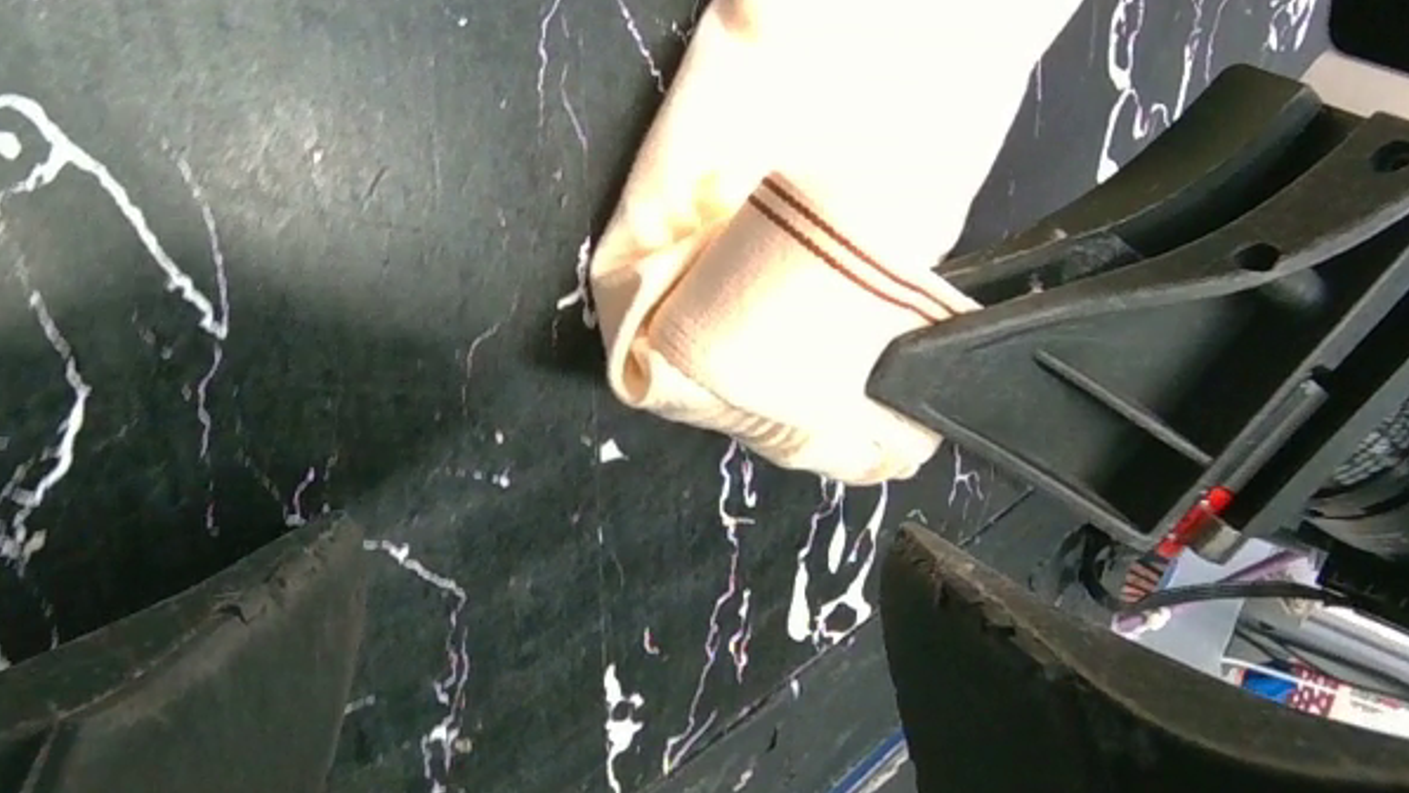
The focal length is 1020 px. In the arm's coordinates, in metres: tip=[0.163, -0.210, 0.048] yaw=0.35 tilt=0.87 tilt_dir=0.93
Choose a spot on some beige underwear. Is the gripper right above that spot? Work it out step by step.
Beige underwear: at (831, 197)
Where the gripper would land: (474, 456)
Gap right in the image ≈ 0.067 m
Gap up in the image ≈ 0.037 m
Image right, in the arm's axes = (cos(yaw), sin(yaw)) = (cos(0.35), sin(0.35)) = (0.939, 0.343)
Image up, in the arm's axes = (-sin(yaw), cos(yaw)) = (-0.343, 0.939)
Move = gap right · image right + gap up · image up = 0.067 · (0.939, 0.343) + 0.037 · (-0.343, 0.939) = (0.050, 0.058) m
Target = tip + move = (0.163, -0.210) + (0.050, 0.058) = (0.213, -0.152) m
Length of the move = √(0.050² + 0.058²) = 0.077 m
Lined up (within 0.02 m)? 0.077 ≥ 0.02, so no
